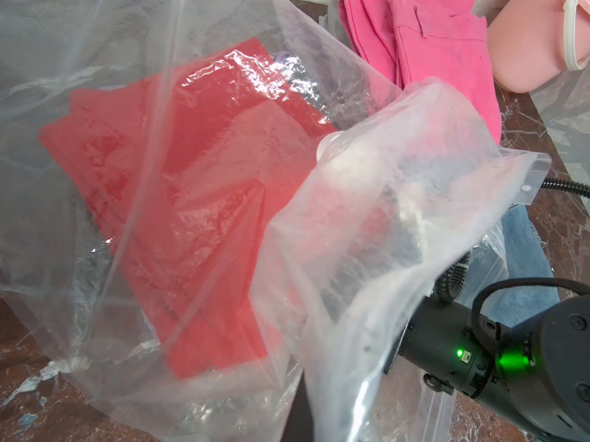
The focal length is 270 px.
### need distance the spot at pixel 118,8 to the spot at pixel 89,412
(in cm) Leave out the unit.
42

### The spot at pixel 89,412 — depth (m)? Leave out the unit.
0.24

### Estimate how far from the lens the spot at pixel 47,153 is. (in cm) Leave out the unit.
29

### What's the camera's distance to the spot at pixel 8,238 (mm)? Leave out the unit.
259

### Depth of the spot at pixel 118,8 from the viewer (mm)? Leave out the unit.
357

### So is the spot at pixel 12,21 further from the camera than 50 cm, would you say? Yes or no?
No

